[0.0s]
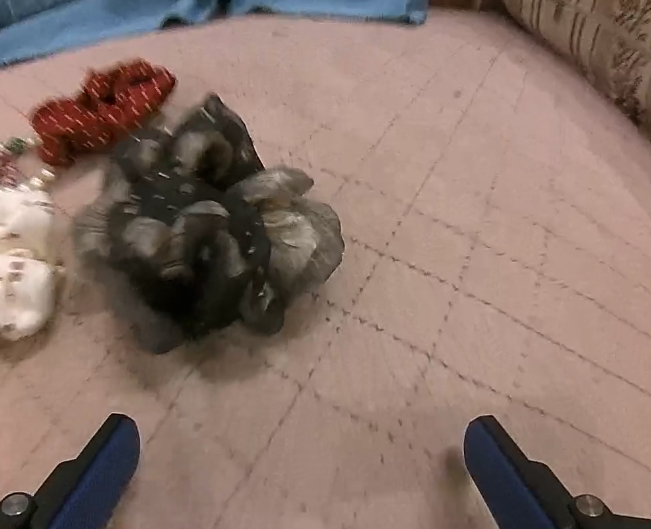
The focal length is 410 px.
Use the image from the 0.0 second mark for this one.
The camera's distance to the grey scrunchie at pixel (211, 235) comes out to 11.5 cm.
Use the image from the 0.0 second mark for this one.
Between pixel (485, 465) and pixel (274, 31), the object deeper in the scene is pixel (274, 31).
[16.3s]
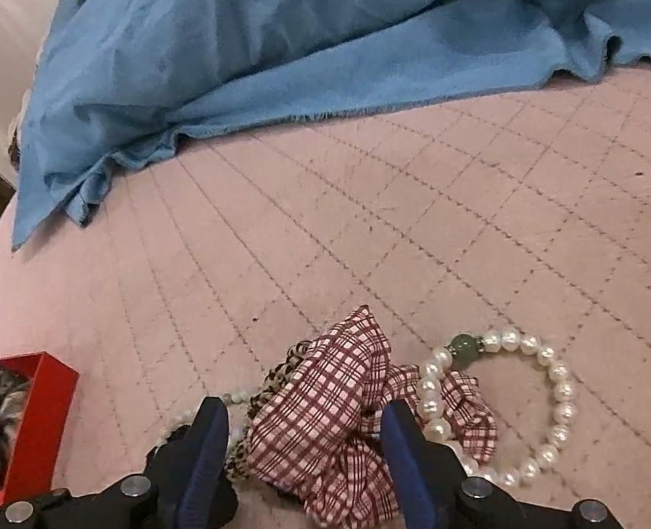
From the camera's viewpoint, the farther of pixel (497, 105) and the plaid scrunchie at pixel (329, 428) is pixel (497, 105).
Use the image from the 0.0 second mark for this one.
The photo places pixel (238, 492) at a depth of 10.9 cm.
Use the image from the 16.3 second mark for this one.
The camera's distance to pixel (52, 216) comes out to 48.7 cm.
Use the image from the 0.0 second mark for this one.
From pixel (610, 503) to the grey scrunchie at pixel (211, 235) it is 16.9 cm.
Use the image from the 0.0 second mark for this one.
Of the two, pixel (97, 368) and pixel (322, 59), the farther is pixel (322, 59).
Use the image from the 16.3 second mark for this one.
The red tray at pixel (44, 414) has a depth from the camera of 22.2 cm.
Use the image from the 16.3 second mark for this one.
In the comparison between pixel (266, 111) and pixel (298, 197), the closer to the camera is pixel (298, 197).
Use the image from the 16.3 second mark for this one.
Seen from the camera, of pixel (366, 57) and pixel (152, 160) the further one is pixel (152, 160).
